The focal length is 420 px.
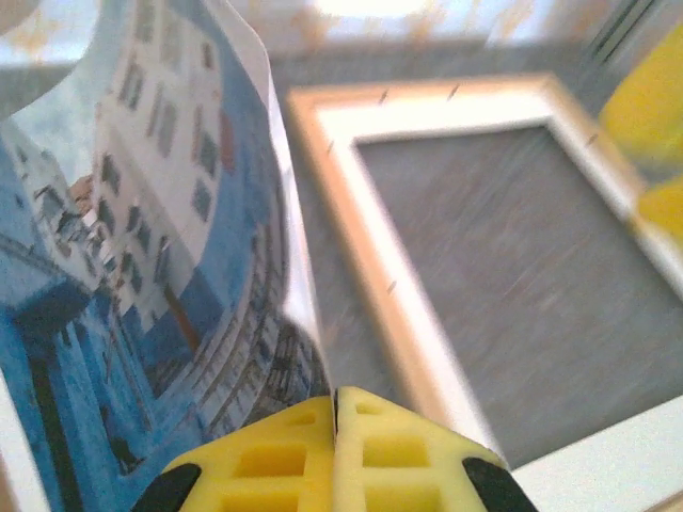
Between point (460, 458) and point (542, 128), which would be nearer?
point (460, 458)

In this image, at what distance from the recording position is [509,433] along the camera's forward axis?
30.3cm

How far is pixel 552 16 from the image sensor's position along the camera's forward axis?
0.59 metres

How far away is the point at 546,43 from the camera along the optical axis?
0.62 meters

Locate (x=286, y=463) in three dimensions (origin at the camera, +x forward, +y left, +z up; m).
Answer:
(0.072, 0.009, -0.036)

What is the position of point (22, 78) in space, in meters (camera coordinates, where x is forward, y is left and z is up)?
(0.384, 0.289, 0.165)

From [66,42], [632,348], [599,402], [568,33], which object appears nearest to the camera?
[599,402]

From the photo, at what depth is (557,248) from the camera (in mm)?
408

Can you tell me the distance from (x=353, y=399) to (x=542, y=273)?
35.6 centimetres

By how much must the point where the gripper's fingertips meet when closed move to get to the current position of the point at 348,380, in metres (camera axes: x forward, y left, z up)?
(0.208, -0.008, -0.054)

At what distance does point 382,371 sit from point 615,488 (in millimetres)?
178

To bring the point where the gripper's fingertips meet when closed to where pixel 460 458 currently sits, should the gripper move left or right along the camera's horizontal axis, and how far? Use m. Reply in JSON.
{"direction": "right", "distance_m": 0.017}

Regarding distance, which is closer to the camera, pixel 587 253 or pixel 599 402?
pixel 599 402

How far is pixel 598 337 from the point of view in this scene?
0.36 metres

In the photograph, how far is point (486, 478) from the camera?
5.8cm

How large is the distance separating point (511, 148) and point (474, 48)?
19.1 centimetres

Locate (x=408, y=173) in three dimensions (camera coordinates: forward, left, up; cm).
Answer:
(42.2, -7.2, 8.4)

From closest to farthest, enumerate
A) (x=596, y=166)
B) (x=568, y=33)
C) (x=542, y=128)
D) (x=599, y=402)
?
1. (x=599, y=402)
2. (x=596, y=166)
3. (x=542, y=128)
4. (x=568, y=33)

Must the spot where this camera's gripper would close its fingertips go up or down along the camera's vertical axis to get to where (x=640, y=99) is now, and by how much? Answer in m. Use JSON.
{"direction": "up", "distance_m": 0.080}

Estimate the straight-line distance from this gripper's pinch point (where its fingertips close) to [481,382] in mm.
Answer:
259

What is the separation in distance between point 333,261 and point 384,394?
11.3 centimetres

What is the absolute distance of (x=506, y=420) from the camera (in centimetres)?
30.7

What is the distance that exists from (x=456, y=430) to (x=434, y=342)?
6.2 cm

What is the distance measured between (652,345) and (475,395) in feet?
0.61

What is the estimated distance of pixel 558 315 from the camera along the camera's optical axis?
0.37m

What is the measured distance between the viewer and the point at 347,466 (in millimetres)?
61

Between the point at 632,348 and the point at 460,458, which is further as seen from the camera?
the point at 632,348
